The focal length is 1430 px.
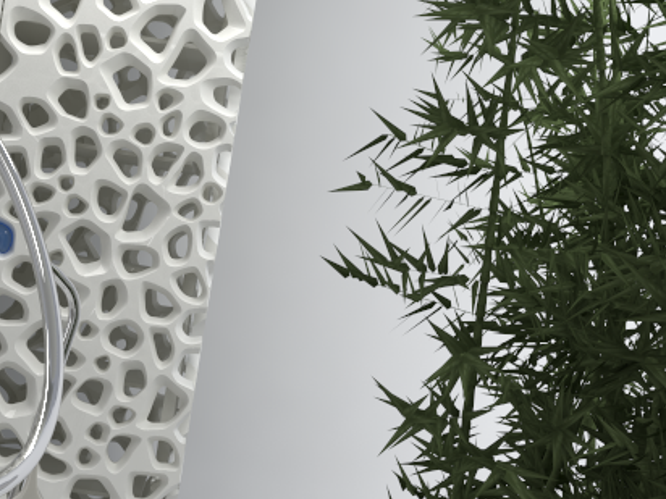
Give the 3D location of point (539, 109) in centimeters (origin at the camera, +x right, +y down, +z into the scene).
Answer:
(52, -36, 374)

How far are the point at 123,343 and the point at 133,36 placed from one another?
266 centimetres

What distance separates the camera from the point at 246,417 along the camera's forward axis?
8.11m

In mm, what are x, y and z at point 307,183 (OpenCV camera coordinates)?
(-145, -372, 8131)

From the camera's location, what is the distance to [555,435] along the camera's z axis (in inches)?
117

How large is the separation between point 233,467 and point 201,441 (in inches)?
9.3

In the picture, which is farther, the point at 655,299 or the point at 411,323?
the point at 411,323

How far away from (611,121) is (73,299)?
2.03 m

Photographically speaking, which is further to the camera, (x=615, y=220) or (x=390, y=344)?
(x=390, y=344)

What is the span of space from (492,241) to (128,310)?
9.87 feet

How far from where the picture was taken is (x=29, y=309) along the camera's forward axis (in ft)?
18.9

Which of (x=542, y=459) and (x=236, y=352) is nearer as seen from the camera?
(x=542, y=459)

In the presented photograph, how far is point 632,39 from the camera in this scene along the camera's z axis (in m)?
3.76

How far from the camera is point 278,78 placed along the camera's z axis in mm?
8118

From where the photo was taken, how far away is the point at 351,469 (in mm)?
8153

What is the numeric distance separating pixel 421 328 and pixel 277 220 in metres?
1.02

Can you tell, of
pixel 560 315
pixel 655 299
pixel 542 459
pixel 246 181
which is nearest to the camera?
pixel 655 299

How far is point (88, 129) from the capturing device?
229 inches

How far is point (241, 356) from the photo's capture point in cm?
810

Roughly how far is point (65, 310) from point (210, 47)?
4.01 feet

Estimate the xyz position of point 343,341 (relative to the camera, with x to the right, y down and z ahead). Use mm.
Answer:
(58, 525, 8147)

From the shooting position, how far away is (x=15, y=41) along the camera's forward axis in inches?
228

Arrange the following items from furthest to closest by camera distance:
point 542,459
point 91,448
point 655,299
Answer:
point 91,448 → point 542,459 → point 655,299
